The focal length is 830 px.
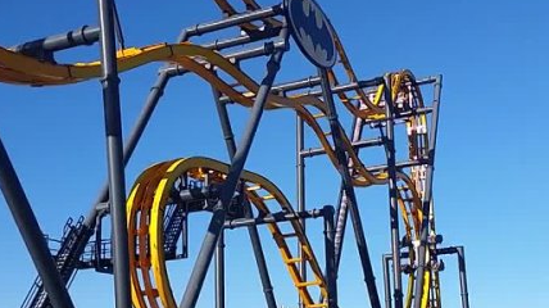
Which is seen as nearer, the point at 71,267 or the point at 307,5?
the point at 71,267

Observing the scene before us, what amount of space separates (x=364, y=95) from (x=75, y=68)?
18.7m

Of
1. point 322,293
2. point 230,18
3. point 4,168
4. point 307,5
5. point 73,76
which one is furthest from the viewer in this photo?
point 322,293

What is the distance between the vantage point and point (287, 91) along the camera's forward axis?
27.4 metres

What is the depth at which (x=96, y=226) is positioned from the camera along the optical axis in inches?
754

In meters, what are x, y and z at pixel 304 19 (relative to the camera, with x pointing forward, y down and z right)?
(23.80, -3.79, 0.86)

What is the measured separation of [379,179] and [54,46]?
884 inches

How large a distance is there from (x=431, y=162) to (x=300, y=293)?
10.4 m

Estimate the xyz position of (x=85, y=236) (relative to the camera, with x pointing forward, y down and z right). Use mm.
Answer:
(18212, 1811, -4138)

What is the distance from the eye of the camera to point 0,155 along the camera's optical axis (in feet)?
36.6

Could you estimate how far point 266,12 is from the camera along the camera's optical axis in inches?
818

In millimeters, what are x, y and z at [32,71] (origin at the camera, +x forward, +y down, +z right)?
(14749, -1449, -4244)

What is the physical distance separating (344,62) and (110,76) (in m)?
18.2

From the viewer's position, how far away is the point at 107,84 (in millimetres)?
14020

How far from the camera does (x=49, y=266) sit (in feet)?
38.2

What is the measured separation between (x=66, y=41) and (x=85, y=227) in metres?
5.11

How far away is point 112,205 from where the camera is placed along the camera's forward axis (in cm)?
1381

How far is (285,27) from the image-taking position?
21.8m

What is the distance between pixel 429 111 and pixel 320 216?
13066 mm

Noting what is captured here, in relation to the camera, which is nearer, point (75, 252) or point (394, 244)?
point (75, 252)

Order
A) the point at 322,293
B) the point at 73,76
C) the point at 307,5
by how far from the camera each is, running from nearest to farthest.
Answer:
the point at 73,76 < the point at 307,5 < the point at 322,293

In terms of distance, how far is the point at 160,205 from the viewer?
2160cm

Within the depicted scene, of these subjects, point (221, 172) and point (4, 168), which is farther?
point (221, 172)
